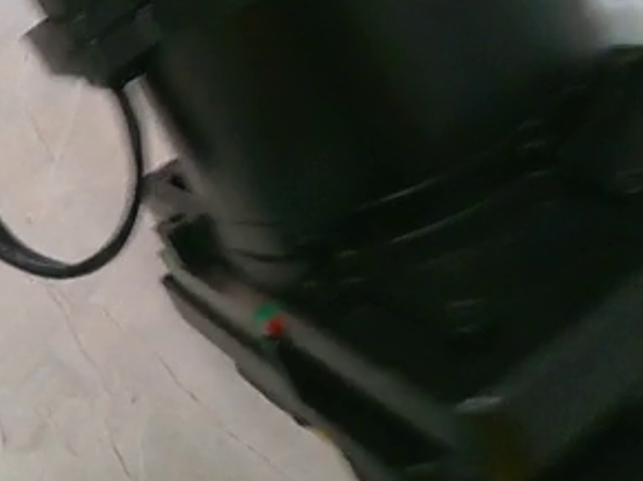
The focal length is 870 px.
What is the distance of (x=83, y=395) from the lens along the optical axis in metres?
0.200

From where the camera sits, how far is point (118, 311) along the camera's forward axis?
0.216 meters

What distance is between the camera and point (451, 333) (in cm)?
8.6

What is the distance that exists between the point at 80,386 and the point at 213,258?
0.090 m

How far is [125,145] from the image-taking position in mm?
250

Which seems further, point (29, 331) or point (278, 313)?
point (29, 331)

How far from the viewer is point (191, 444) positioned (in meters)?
0.199

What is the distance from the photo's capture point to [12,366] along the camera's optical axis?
200 millimetres

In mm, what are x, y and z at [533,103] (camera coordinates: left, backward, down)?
(-23, -101, -15)

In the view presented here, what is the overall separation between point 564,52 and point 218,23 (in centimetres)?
3.9

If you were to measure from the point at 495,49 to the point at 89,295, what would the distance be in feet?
0.483

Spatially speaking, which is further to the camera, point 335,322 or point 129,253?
point 129,253

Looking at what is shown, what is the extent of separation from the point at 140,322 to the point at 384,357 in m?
0.137

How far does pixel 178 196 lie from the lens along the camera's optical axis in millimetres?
137

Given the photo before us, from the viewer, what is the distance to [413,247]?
0.101 metres

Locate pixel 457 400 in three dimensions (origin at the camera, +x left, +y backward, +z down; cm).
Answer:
(-1.1, -7.8, 1.4)

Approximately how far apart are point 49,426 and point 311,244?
115mm

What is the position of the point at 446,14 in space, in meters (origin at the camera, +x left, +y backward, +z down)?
(-0.013, -0.093, -0.023)

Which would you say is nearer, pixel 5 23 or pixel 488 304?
pixel 488 304

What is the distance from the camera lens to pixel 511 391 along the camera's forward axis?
0.255 ft

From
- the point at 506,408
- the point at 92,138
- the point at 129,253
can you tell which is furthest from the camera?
the point at 92,138

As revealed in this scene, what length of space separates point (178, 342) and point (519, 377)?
0.146m

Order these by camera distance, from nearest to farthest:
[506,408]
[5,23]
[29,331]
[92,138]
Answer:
[506,408], [29,331], [92,138], [5,23]
